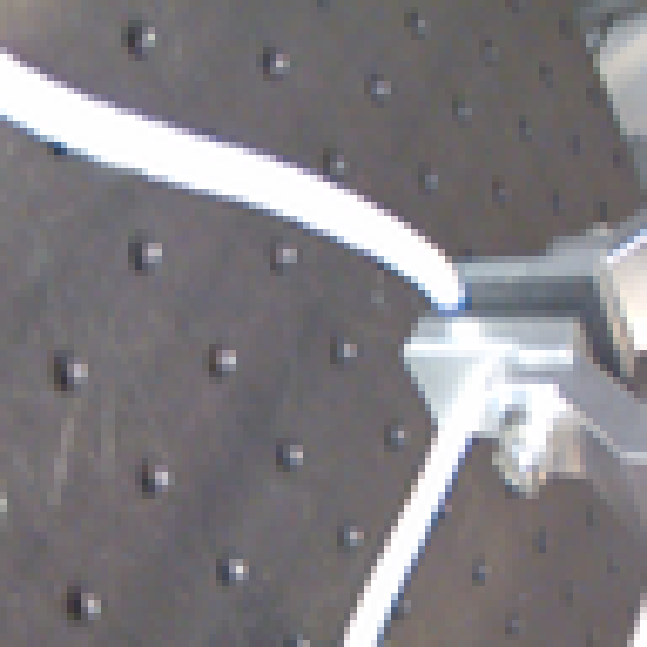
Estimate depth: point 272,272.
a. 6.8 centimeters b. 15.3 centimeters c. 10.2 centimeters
b. 15.3 centimeters
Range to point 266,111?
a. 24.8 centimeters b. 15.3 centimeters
b. 15.3 centimeters
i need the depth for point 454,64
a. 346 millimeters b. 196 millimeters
b. 196 millimeters
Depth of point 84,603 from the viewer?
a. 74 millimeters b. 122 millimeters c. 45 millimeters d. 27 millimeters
b. 122 millimeters
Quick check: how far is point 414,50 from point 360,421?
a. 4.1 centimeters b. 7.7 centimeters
b. 7.7 centimeters
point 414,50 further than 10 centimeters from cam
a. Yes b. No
a. Yes
